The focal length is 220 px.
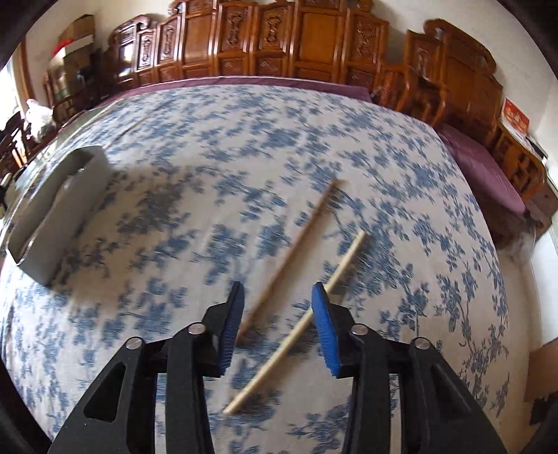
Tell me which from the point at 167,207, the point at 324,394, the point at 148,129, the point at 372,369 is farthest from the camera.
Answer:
the point at 148,129

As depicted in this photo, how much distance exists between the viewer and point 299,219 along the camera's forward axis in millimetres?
207

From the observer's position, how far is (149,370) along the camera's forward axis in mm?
59

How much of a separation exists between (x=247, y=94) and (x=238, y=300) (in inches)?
18.86

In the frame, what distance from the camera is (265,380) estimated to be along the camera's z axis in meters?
0.12

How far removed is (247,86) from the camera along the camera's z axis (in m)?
0.46

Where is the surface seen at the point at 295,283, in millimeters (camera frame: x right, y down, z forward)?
(14, 38, 169)

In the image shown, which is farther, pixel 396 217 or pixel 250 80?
pixel 250 80

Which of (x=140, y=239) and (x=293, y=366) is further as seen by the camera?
(x=140, y=239)

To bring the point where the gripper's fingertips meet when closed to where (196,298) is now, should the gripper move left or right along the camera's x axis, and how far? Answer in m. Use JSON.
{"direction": "left", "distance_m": 0.066}

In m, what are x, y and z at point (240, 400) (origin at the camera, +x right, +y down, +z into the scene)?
(-0.025, 0.112, 0.114)

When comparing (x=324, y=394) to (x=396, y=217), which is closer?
(x=324, y=394)

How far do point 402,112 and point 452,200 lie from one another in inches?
16.19

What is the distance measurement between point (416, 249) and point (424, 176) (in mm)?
154

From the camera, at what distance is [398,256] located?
186 millimetres

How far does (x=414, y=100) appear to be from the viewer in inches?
16.99

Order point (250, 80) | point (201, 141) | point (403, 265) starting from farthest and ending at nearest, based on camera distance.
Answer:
point (250, 80)
point (201, 141)
point (403, 265)

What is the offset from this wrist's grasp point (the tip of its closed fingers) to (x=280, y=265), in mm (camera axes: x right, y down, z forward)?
(1, -12, 49)

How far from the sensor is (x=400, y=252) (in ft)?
0.62

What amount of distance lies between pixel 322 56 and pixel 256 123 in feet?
2.93

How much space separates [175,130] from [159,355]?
0.37 metres

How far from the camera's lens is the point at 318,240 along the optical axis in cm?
19.4

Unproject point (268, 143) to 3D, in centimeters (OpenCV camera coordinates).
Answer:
(-1.4, -13.2, 28.6)

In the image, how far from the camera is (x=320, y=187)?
235mm

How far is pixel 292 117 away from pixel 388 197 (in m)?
0.23

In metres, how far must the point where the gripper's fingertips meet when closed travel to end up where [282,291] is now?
0.04

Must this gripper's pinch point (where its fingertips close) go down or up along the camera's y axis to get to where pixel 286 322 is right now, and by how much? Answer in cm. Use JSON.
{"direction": "down", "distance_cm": 2.8}
